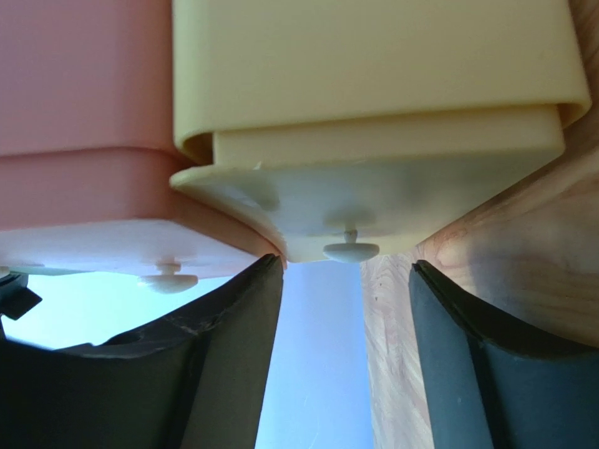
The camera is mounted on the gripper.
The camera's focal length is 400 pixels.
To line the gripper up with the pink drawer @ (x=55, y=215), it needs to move 4.8cm to the left.
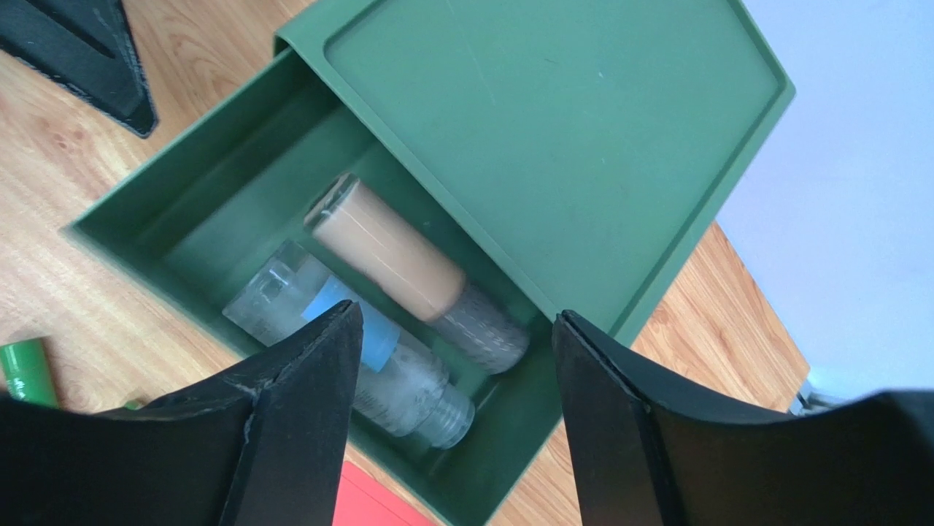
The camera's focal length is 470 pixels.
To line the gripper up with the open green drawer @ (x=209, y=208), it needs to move 11.0cm to the left.
